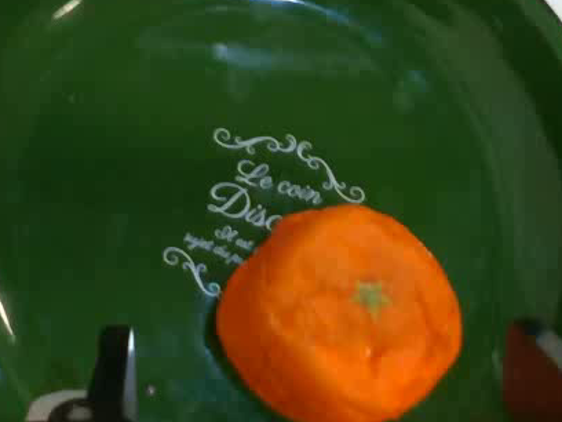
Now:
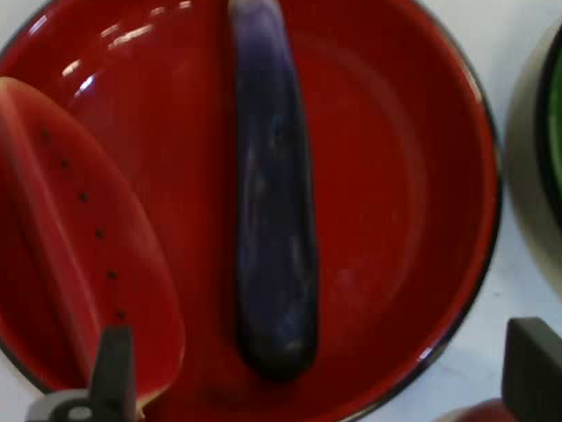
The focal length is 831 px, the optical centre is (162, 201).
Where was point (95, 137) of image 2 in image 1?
out of view
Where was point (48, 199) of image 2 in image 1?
out of view
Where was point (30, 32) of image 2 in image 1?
out of view
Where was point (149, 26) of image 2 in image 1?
out of view
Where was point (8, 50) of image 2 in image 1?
out of view
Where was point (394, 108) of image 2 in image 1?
out of view
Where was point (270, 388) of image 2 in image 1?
out of view
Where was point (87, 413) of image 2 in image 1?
on the gripper
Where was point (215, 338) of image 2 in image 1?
out of view
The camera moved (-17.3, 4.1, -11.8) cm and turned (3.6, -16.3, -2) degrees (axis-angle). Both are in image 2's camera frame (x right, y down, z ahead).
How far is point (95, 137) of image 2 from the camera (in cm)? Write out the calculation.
Match in image 1: out of view, so can't triangulate
Depth by eye ≈ 42.2 cm
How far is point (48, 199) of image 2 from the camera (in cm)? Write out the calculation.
Match in image 1: out of view, so can't triangulate
Depth by eye ≈ 33.3 cm
